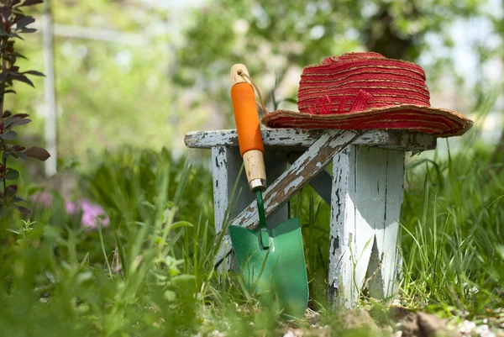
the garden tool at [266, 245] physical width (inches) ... 3.9
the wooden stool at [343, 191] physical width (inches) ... 13.3
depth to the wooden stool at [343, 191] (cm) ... 115.9
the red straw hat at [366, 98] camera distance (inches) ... 44.7
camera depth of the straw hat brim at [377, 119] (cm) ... 111.2
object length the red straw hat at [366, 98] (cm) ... 29.0
